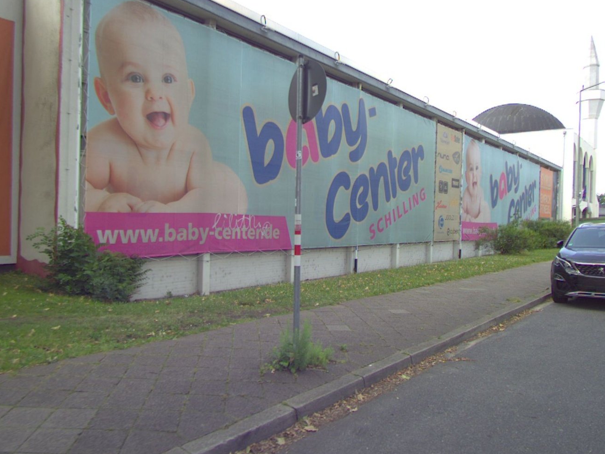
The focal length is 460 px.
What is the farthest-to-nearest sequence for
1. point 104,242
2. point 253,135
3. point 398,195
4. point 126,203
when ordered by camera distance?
point 398,195, point 253,135, point 126,203, point 104,242

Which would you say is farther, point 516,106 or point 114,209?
point 516,106

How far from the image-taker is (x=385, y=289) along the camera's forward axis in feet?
31.4

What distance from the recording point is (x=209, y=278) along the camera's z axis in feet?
41.1

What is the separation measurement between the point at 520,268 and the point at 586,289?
6465 millimetres

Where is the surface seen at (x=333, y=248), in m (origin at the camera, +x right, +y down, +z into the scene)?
(1.13, 0.78, 17.60)

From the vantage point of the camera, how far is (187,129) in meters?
11.7

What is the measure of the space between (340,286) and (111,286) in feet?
15.4

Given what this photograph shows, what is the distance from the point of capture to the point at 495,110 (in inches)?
2466

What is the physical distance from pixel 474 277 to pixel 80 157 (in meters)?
10.3

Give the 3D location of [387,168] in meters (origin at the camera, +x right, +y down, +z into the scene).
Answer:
(3.63, -2.45, 20.05)

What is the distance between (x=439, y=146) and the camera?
24.3 meters

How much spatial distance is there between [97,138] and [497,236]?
1976cm

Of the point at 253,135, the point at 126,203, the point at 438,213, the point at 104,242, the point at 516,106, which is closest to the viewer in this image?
the point at 104,242

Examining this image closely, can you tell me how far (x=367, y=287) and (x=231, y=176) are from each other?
5295 mm

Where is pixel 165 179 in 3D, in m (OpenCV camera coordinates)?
(-3.43, -1.15, 11.25)

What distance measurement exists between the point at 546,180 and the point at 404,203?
27546 millimetres

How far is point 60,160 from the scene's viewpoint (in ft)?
29.4

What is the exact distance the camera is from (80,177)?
982 centimetres

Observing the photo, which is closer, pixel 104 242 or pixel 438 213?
pixel 104 242

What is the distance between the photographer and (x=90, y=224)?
9.76 meters

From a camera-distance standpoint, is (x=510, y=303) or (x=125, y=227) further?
(x=125, y=227)

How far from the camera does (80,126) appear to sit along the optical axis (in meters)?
9.78
